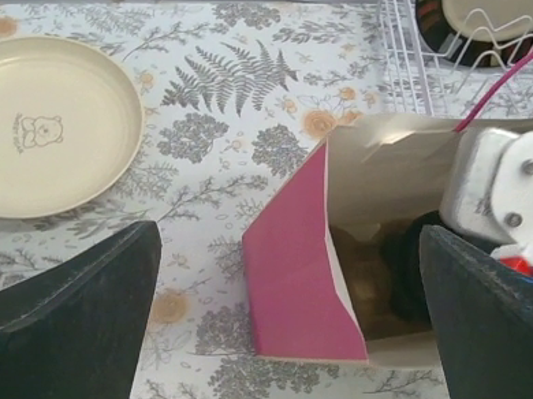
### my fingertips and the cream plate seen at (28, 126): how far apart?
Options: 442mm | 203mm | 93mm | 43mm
442mm

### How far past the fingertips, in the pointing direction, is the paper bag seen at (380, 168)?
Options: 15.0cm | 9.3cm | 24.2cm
15.0cm

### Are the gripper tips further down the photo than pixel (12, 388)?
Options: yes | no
no

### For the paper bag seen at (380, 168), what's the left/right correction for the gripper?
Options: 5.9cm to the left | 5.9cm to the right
5.9cm to the right

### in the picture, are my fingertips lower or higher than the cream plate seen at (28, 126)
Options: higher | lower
lower

